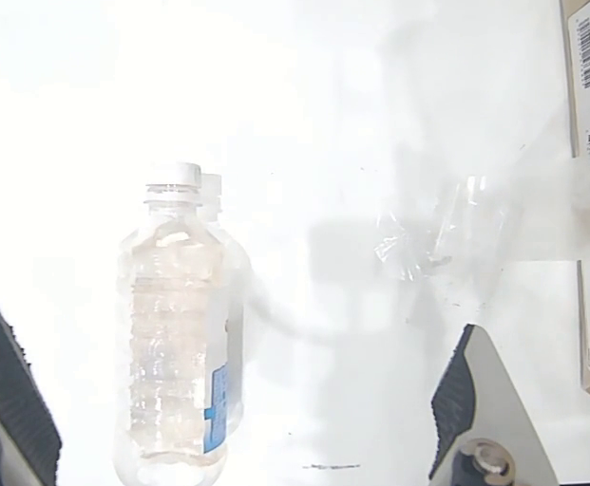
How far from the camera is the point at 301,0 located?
0.912 feet

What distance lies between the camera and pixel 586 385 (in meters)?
0.292

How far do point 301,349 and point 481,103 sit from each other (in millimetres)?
177

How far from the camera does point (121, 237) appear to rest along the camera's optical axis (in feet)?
0.917

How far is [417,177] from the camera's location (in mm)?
285

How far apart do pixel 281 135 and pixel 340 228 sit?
0.215 ft

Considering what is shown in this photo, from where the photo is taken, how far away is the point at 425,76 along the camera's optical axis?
0.925 ft

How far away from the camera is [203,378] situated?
0.691 ft

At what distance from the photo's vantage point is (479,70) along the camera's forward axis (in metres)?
0.283

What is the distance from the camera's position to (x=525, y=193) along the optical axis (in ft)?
0.939

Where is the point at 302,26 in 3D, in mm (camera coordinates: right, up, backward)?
(4, 124, -279)

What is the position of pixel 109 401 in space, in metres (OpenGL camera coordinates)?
(-0.124, -0.106, -0.283)

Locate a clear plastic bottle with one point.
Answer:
(176, 344)

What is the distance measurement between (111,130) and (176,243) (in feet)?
0.375

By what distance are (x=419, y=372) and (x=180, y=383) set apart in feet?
0.514
